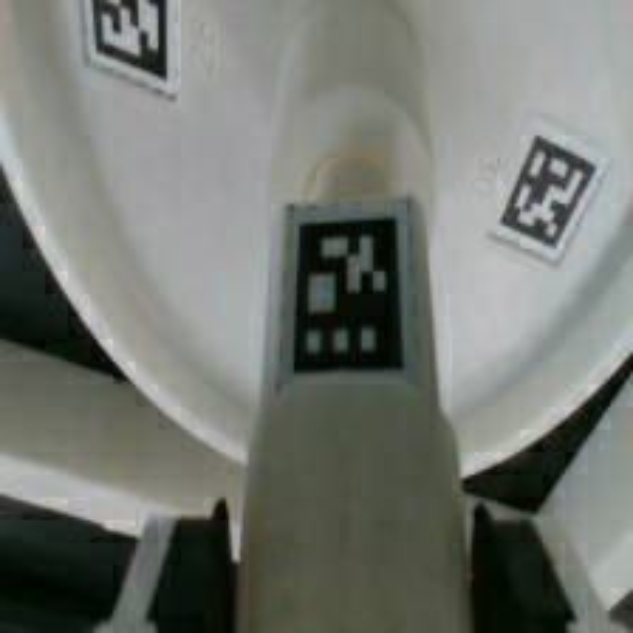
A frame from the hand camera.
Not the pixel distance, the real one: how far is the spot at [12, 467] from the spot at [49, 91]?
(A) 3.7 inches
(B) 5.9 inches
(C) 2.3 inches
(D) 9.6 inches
A
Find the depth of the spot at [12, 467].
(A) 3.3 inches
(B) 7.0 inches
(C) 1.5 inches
B
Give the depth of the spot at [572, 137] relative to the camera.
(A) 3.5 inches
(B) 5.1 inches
B
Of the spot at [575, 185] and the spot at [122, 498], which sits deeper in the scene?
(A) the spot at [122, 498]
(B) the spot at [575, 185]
A
